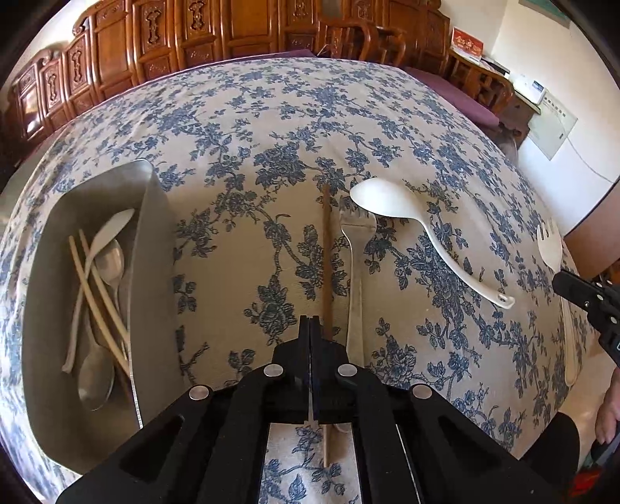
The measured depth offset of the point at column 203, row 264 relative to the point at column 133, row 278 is 6.5 centimeters.
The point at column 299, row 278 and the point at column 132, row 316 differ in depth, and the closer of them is the point at column 132, row 316.
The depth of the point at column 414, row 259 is 17.3 centimeters.
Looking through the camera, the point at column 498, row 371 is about 13.2 centimeters away.
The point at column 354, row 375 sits 7.8 centimeters from the camera.
